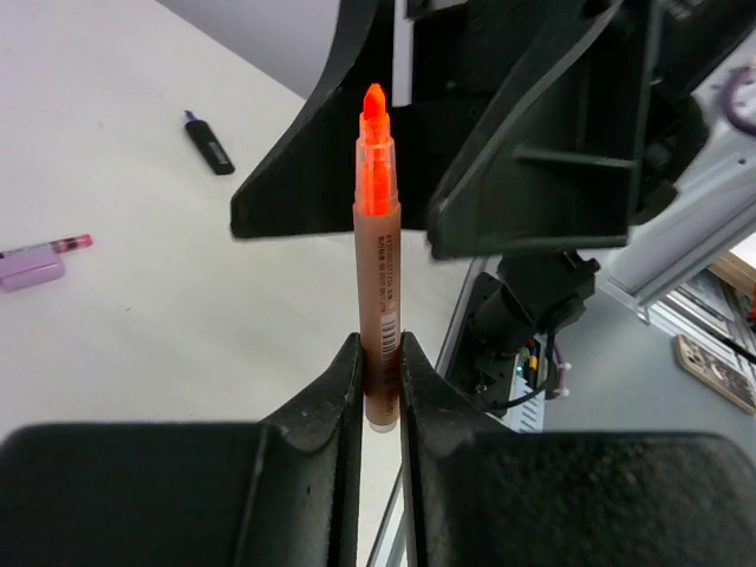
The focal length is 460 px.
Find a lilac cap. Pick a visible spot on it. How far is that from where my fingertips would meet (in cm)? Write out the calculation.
Where the fingertips would meet: at (379, 343), depth ~ 14.9 cm
Lilac cap: at (30, 268), depth ~ 33.0 cm
Forward = object depth - fingertip depth = 33.0 - 14.9 = 18.1 cm
Right of the fingertips ~ -25.4 cm
Down from the fingertips ~ -3.0 cm
Distance = sqrt(forward**2 + right**2 + down**2) = sqrt(18.1**2 + (-25.4)**2 + (-3.0)**2) = 31.3 cm
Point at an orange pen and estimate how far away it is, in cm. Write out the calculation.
Pixel: (376, 207)
Edge pixels: (357, 258), (399, 258)
Size in pixels = 399 - 357 = 42 px
Physical size ~ 1.0 cm
Depth = focal length * physical size / size in pixels = 460 * 1.0 / 42 = 11.0 cm
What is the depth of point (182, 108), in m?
0.54
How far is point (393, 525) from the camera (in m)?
0.35
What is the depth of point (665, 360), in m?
0.68
